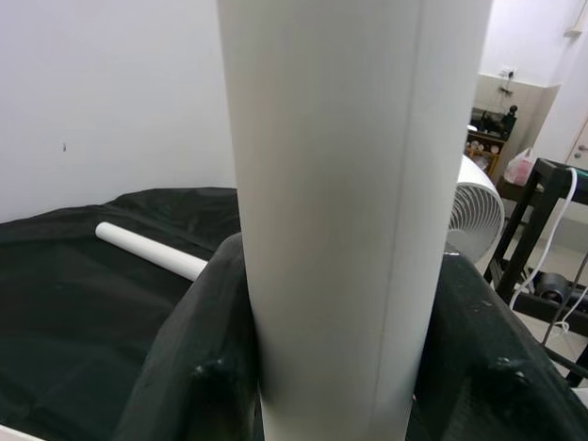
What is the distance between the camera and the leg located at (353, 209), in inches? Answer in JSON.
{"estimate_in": 2.1}
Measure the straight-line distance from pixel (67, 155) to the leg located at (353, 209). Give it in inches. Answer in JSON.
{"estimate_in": 22.9}
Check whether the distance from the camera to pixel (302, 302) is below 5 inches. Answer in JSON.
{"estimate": true}
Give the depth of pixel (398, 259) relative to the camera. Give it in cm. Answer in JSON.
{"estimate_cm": 5.5}
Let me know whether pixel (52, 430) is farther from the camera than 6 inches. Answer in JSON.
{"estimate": true}
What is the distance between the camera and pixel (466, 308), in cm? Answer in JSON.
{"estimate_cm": 6.0}
